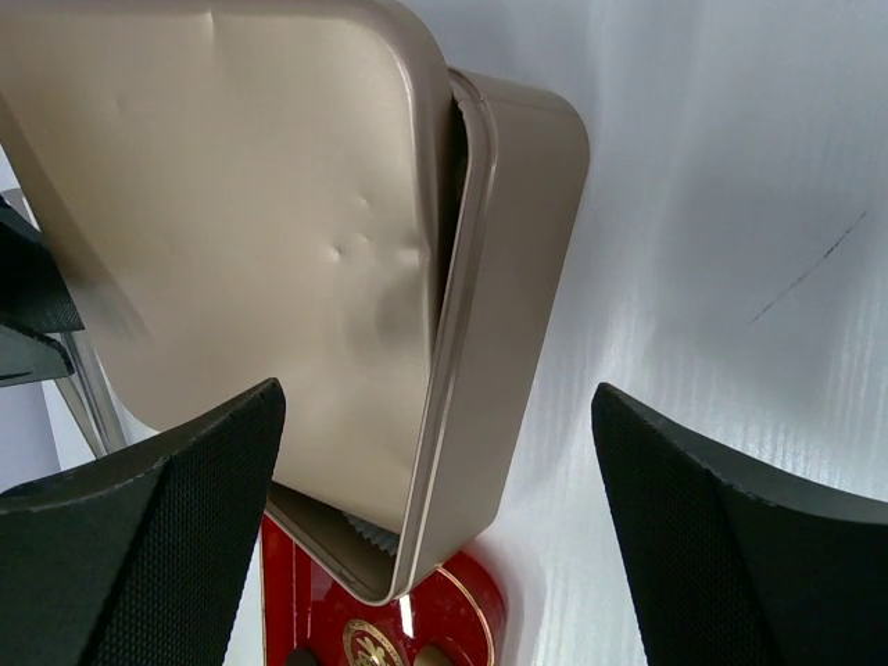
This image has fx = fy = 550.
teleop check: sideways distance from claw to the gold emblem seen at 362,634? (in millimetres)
Should be 45 millimetres left.
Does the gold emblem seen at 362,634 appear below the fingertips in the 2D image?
Yes.
